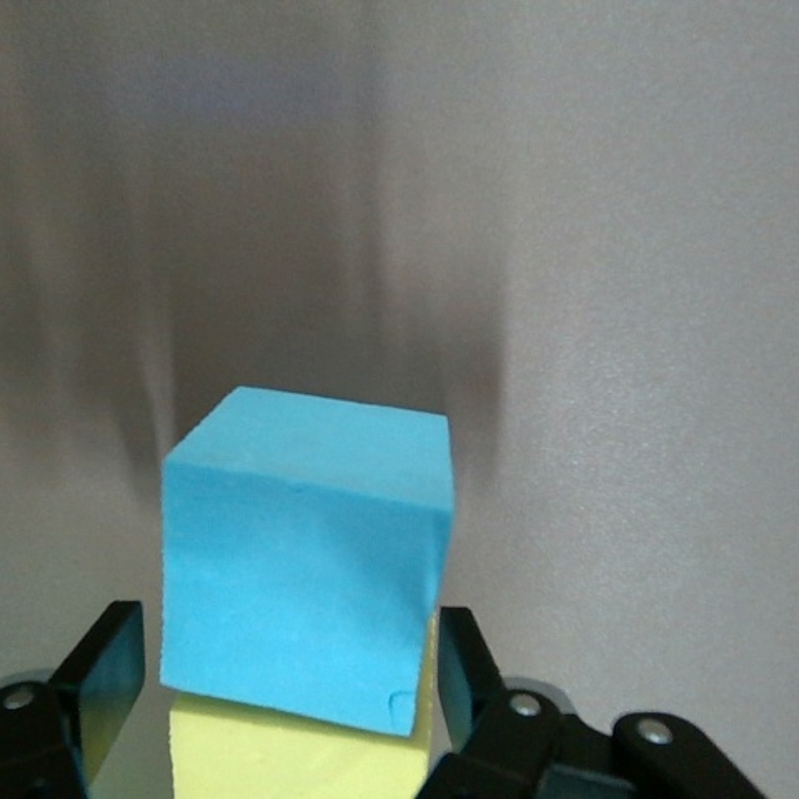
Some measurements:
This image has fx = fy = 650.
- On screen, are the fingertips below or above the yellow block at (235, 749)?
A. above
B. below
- A. above
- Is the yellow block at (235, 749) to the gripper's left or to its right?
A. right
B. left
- B. left
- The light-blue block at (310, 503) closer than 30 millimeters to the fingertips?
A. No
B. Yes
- A. No
